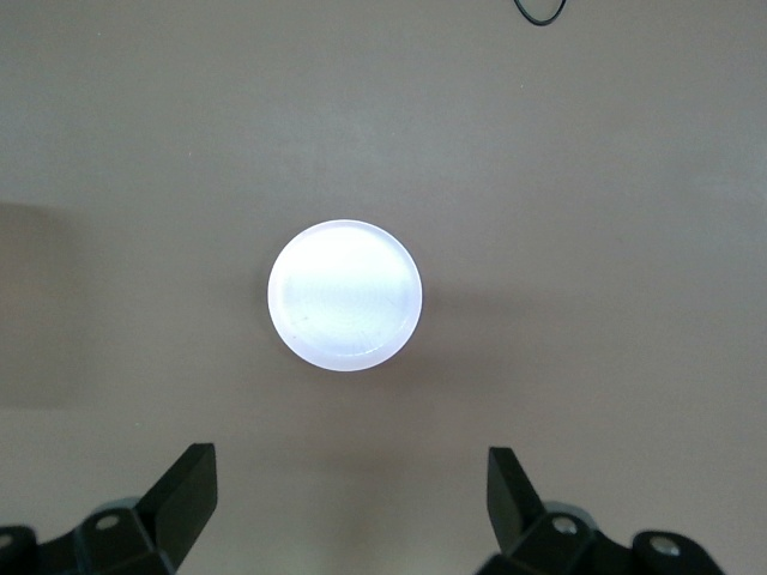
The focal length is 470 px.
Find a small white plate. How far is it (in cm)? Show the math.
Pixel: (344, 282)
Endpoints: (269, 295), (421, 295)
Apparent span = 421 - 269 = 152 px
Physical span ≈ 18.2 cm
Distance from the camera = focal length · physical span / apparent span = 470 · 18.2 / 152 = 56.3 cm
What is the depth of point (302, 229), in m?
0.557
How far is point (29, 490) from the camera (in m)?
0.610
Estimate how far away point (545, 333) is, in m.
0.581
